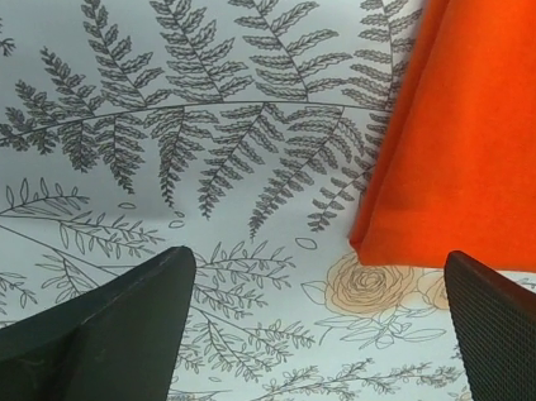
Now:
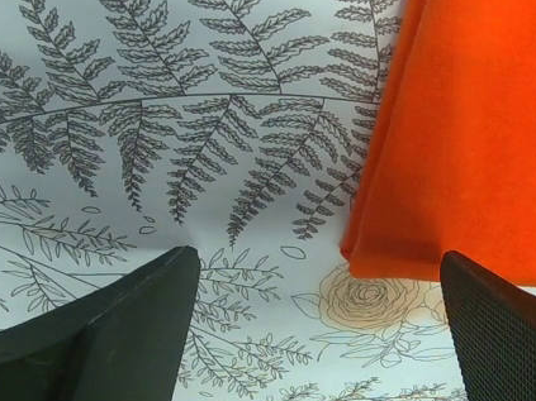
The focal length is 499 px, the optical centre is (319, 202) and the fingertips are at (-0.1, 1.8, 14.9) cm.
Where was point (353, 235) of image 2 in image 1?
[362, 228]
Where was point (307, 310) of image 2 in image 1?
[314, 296]
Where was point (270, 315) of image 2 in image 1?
[280, 302]
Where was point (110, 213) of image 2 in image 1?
[144, 208]
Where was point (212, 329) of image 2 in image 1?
[226, 316]
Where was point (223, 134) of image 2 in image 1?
[254, 137]
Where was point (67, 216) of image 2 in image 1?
[104, 212]
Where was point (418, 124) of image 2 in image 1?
[423, 129]
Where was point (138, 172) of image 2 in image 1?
[174, 171]
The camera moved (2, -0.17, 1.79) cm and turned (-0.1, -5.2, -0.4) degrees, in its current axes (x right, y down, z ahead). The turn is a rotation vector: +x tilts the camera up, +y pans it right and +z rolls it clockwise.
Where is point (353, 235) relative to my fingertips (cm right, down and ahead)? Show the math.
In image 1: (362, 228)
Lens distortion: small
Without the rotation = (362, 228) rotated by (0.1, 5.2, 0.4) degrees = (408, 228)
Shift in x = 408 − 353 = 55 px
Pixels from centre = 408 − 319 = 89 px
Depth = (focal length × move right − pixels from centre × move ahead) ÷ shift = (499 × 2 − 89 × 1.79) ÷ 55 = (998 − 159.31) ÷ 55 = 838.69 ÷ 55 = 15.2 cm
Right of the camera = (x − centre x) × depth ÷ focal length = (353 − 319) × 15.2 ÷ 499 = 1.0 cm
Down from the camera = (y − centre y) × depth ÷ focal length = (235 − 202) × 15.2 ÷ 499 = 1.0 cm
Offset = (right, down, depth) − fingertips = (1.0, 1.0, 15.2) − (-0.1, 1.8, 14.9) = (1.1, -0.8, 0.3) cm
Would closing now pinch that exact spot? maybe
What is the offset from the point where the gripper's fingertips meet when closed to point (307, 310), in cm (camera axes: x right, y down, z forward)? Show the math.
In image 1: (314, 296)
Lens distortion: small
Without the rotation = (314, 296) rotated by (0.1, 5.2, 0.4) degrees = (359, 296)
Shift in x = 359 − 307 = 52 px
Pixels from centre = 359 − 319 = 40 px
Depth = (focal length × move right − pixels from centre × move ahead) ÷ shift = (499 × 2 − 40 × 1.79) ÷ 52 = (998 − 71.6) ÷ 52 = 926.4 ÷ 52 = 17.8 cm
Right of the camera = (x − centre x) × depth ÷ focal length = (307 − 319) × 17.8 ÷ 499 = -0.4 cm
Down from the camera = (y − centre y) × depth ÷ focal length = (310 − 202) × 17.8 ÷ 499 = 3.9 cm
Offset = (right, down, depth) − fingertips = (-0.4, 3.9, 17.8) − (-0.1, 1.8, 14.9) = (-0.3, 2.1, 2.9) cm
Would closing now pinch that exact spot? no
